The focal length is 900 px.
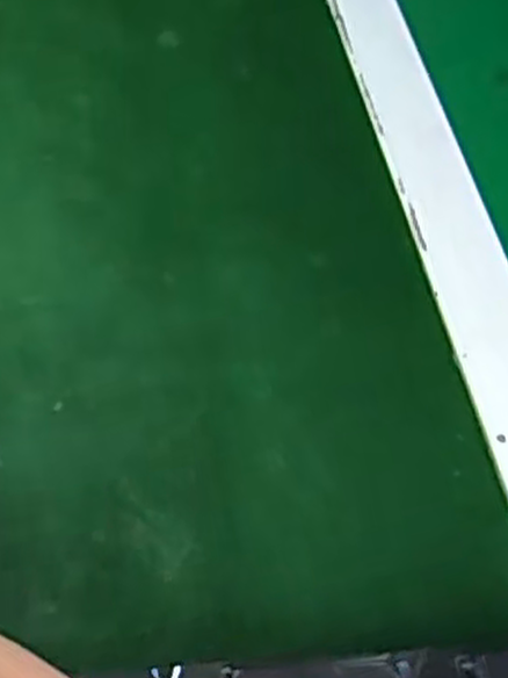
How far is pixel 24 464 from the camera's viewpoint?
35.4 cm

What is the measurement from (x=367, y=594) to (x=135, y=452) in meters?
0.104

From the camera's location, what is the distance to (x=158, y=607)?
33.4cm

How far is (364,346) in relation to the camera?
405 millimetres

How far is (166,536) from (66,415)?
64 mm

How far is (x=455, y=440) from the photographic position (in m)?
0.388

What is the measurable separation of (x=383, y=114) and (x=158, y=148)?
0.407 ft

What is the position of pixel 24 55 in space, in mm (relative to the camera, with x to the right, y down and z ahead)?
(-122, -151, 461)

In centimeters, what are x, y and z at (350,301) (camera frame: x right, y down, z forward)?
(4.3, -1.8, 41.5)

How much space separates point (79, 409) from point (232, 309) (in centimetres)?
8.4

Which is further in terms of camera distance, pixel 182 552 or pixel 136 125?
pixel 136 125

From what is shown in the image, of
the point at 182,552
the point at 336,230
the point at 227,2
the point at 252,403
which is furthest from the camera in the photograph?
the point at 227,2

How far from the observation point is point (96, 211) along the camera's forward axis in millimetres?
418

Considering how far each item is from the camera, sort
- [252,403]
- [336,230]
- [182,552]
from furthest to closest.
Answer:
1. [336,230]
2. [252,403]
3. [182,552]

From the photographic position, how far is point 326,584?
35.1cm

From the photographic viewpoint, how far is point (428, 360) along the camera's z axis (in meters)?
0.404

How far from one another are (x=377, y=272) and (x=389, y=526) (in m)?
0.118

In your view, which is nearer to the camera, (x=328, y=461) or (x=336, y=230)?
(x=328, y=461)

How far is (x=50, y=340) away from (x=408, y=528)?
0.165 metres

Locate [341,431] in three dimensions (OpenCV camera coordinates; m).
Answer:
(0.036, 0.038, 0.385)

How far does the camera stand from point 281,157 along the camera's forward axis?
44.7cm

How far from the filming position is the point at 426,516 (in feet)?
1.223

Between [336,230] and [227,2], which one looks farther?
[227,2]
